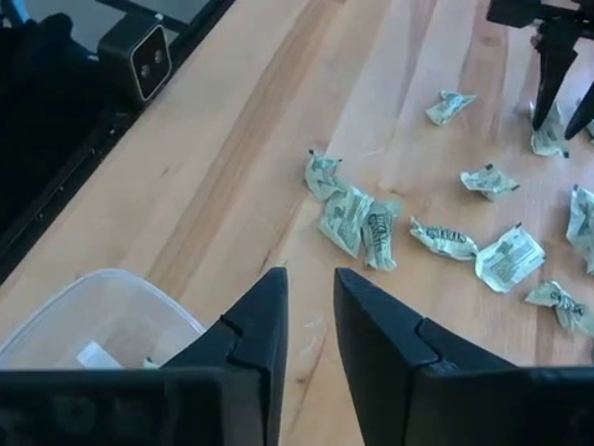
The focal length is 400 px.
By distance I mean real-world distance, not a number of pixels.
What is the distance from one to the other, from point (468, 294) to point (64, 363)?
9.88 inches

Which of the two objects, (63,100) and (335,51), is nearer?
(335,51)

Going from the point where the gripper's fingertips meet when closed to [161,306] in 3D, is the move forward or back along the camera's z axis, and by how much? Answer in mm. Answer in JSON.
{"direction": "forward", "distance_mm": 90}

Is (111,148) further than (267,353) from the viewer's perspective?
Yes

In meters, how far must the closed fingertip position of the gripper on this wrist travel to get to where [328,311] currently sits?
0.150

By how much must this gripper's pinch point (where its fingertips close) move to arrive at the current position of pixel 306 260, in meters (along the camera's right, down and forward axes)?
(0.000, 0.007, 0.158)

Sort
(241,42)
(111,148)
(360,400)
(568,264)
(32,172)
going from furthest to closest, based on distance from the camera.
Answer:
(32,172)
(241,42)
(568,264)
(111,148)
(360,400)

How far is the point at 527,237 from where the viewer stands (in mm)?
307

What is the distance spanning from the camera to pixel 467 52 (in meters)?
0.414

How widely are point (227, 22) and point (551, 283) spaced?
1.118 feet

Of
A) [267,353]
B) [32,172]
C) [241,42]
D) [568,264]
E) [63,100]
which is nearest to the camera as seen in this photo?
[267,353]

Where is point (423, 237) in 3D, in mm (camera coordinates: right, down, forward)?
(86, 10, 279)

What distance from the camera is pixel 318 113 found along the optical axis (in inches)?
13.21

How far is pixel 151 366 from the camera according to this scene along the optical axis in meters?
0.216

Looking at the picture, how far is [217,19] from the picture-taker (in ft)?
1.216

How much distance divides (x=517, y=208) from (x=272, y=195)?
194mm

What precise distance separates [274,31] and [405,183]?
193mm

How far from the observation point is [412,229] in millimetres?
280

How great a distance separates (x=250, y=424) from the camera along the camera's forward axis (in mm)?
36

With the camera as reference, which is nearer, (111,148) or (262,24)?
(111,148)

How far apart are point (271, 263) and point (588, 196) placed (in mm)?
266

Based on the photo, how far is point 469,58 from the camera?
408 millimetres

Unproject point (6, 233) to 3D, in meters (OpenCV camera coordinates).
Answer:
(-0.179, 0.007, 0.241)

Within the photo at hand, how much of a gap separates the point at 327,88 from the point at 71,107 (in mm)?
344

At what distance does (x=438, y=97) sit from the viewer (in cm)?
37.2

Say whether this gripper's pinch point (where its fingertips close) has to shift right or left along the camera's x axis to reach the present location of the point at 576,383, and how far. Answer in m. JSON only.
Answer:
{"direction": "right", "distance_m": 0.019}

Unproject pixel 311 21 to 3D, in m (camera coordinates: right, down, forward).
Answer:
(0.014, -0.197, 0.394)
